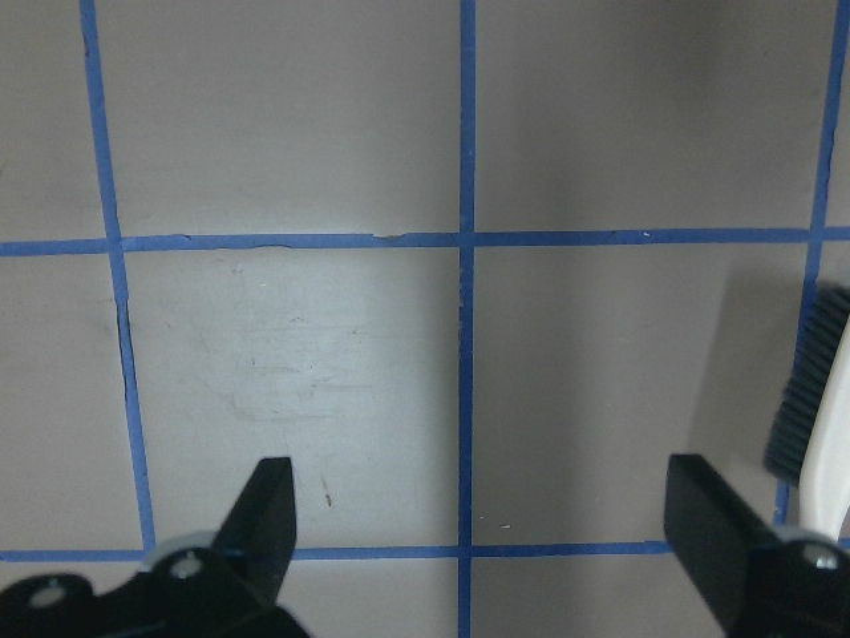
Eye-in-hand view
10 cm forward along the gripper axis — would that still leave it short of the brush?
Yes.
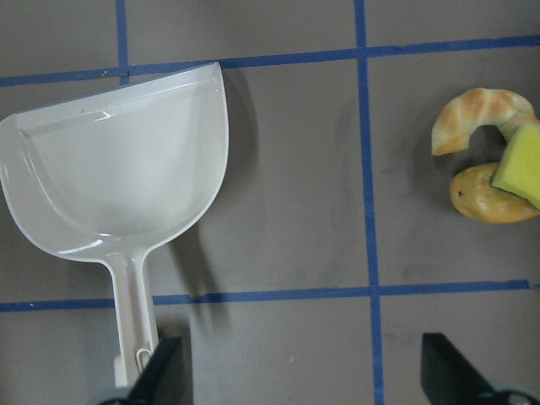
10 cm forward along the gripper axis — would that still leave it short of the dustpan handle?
Yes.
